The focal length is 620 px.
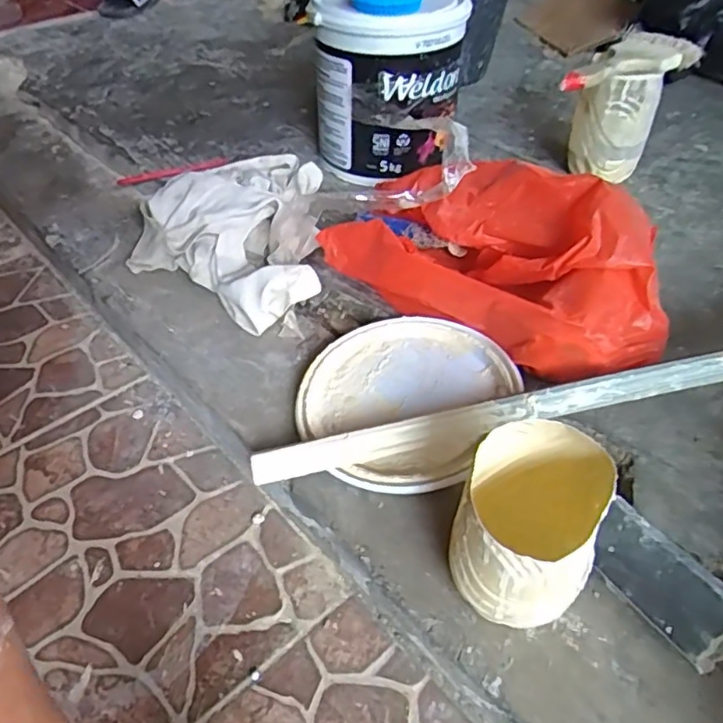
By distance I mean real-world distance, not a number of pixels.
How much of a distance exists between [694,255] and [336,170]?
0.415 m

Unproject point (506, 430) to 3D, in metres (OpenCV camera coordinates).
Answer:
(0.089, 0.042, 0.380)

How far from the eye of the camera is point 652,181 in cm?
73.6

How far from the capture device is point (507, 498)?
40.6cm

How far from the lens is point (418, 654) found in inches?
15.84

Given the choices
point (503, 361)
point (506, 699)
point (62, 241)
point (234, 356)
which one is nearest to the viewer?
point (506, 699)

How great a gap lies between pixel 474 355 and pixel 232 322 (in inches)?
9.32

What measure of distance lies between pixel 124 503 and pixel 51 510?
56 mm

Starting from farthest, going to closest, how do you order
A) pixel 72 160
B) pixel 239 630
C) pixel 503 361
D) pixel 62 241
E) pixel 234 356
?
pixel 72 160, pixel 62 241, pixel 234 356, pixel 503 361, pixel 239 630

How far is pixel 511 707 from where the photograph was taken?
348mm

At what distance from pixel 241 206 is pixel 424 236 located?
0.632 ft

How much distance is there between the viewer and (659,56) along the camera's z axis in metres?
0.635

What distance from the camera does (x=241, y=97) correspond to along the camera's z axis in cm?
99.8

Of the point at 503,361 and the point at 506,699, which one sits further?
the point at 503,361

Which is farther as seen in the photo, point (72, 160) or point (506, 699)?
point (72, 160)

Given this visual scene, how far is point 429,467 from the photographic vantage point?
1.487 feet

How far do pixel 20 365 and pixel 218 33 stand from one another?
93.5cm

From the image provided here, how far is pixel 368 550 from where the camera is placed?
0.418m

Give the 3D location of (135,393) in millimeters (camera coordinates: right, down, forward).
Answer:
(-213, 30, 582)

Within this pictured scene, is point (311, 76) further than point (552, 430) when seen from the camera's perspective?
Yes

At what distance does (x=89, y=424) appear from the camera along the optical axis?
557mm

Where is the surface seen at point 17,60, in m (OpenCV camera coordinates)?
(-0.658, -0.576, 1.180)

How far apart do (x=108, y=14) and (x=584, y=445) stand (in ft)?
4.708
